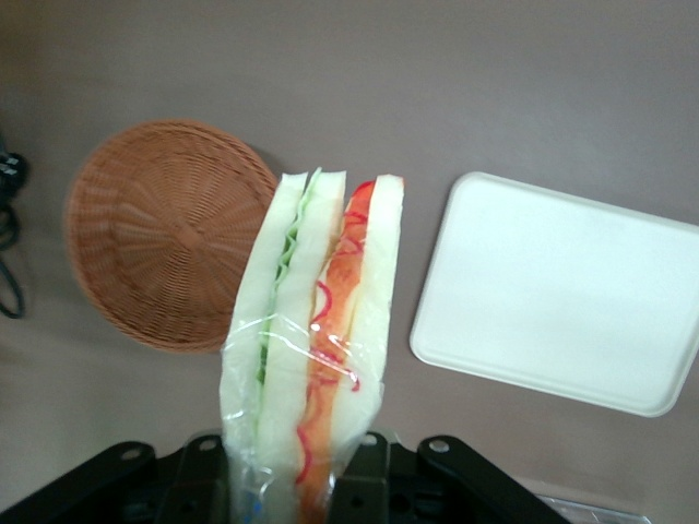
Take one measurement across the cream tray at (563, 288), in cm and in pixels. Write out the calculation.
Actual span ≈ 27.0 cm
Edges: (542, 391), (589, 200)
Span in pixels = √((589 - 542)² + (391 - 200)²) = 197 px
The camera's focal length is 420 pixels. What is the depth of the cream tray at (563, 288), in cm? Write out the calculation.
Distance from the camera = focal length · actual span / span in pixels = 420 · 27.0 / 197 = 57.6 cm
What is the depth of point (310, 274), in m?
0.130
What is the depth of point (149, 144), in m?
0.524
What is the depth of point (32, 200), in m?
0.580
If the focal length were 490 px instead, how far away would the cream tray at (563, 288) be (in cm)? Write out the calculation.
Distance from the camera = focal length · actual span / span in pixels = 490 · 27.0 / 197 = 67.2 cm
